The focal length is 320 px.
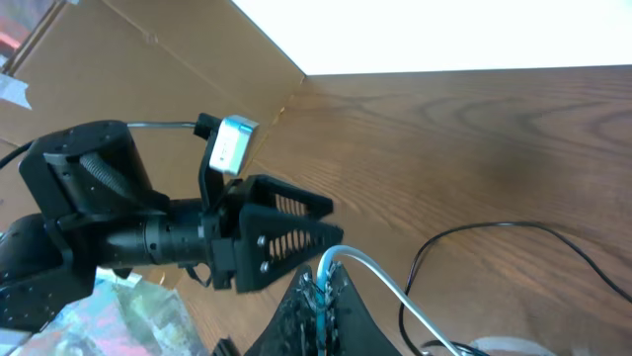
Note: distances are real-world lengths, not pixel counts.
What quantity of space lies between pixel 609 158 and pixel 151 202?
0.542m

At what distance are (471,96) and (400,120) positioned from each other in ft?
0.481

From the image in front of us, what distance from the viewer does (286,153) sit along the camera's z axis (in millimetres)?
927

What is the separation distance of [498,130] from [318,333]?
571mm

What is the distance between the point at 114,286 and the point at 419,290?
2.797ft

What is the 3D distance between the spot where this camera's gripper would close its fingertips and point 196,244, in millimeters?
184

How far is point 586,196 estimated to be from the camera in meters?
0.412

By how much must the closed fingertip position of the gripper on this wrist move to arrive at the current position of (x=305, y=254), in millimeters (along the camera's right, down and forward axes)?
(-5, 25, 152)

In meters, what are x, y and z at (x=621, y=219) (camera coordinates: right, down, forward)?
(0.368, 0.051, 0.379)

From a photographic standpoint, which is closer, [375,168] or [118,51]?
[375,168]

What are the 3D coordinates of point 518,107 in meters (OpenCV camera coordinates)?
(0.343, -0.115, 0.530)

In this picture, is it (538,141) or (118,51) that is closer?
(538,141)

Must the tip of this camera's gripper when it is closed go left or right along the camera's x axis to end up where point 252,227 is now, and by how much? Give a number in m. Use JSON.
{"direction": "left", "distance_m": 0.043}

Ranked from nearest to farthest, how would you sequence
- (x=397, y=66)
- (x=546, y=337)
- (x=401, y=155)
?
(x=546, y=337)
(x=401, y=155)
(x=397, y=66)

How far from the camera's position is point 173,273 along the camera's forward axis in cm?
98.9

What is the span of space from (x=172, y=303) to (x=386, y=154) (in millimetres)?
825

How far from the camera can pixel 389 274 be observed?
0.539 metres

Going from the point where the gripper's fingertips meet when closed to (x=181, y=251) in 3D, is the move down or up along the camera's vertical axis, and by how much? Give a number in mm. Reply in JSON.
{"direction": "down", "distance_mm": 25}

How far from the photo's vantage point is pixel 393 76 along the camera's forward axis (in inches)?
30.68

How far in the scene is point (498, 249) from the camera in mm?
449

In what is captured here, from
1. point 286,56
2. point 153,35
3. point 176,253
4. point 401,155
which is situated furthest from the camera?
point 286,56

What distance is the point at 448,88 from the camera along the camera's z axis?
64.7 centimetres

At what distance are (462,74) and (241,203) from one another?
57.4 centimetres

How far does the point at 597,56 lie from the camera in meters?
0.468

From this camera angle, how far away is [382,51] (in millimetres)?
733

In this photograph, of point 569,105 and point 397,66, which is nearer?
point 569,105

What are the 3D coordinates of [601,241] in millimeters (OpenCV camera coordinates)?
(346, 78, 380)
